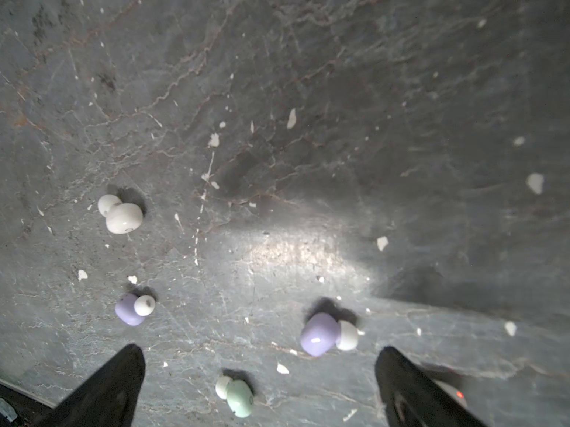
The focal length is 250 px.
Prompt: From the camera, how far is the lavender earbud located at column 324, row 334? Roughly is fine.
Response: Roughly 12 cm from the viewpoint.

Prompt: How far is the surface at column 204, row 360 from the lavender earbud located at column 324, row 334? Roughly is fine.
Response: They're about 10 cm apart.

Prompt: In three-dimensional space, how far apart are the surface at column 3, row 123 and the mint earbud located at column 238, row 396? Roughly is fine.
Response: Roughly 22 cm.

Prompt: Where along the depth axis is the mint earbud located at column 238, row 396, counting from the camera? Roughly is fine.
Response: About 15 cm.

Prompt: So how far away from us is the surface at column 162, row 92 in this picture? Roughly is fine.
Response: Looks like 11 cm.

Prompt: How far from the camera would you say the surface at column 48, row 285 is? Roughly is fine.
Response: Roughly 19 cm from the viewpoint.

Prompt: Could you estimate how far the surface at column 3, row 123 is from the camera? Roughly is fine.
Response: Somewhere near 14 cm.

